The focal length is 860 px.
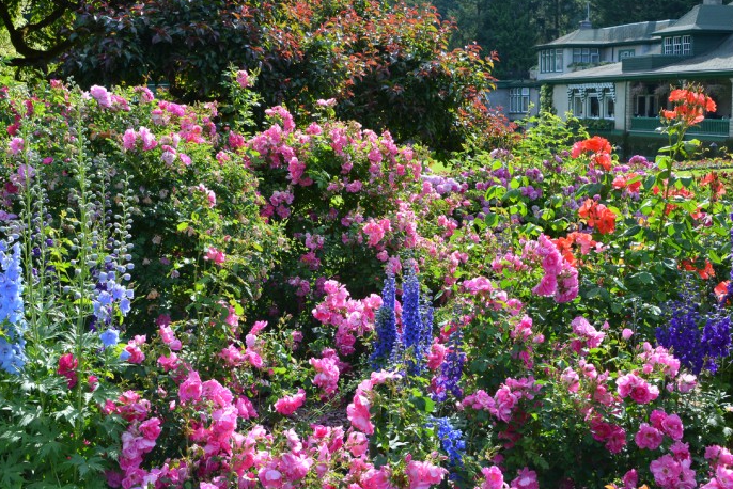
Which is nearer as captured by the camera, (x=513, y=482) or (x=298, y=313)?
(x=513, y=482)

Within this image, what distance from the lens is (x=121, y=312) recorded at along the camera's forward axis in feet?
9.51

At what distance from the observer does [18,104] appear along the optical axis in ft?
14.9

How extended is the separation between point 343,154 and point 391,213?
467mm

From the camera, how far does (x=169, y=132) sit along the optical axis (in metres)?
4.27

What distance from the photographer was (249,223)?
13.3 ft

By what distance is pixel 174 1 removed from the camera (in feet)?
23.3

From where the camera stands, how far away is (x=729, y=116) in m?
33.2

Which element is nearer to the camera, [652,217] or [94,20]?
[652,217]

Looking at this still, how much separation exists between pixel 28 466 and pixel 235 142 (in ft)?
9.58

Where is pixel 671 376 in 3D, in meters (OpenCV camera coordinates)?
(1.08, 0.47, 3.06)

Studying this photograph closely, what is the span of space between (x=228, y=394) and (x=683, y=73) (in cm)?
3502

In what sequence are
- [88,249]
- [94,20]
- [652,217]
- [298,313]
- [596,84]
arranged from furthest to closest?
[596,84] > [94,20] > [298,313] > [652,217] > [88,249]

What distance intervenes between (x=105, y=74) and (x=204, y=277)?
13.8ft

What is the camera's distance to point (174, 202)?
3.88m

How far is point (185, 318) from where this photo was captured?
3.72 metres

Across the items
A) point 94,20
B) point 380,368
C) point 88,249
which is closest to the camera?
point 88,249

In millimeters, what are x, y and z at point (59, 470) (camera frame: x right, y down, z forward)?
(-884, 649, 2496)

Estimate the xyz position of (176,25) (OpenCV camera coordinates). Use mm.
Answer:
(-1545, -1789, 6972)

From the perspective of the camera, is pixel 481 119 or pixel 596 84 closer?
pixel 481 119

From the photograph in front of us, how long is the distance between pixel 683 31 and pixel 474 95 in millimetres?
30630

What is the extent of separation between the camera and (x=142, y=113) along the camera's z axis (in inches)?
172

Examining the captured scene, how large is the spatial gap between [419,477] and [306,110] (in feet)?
16.8
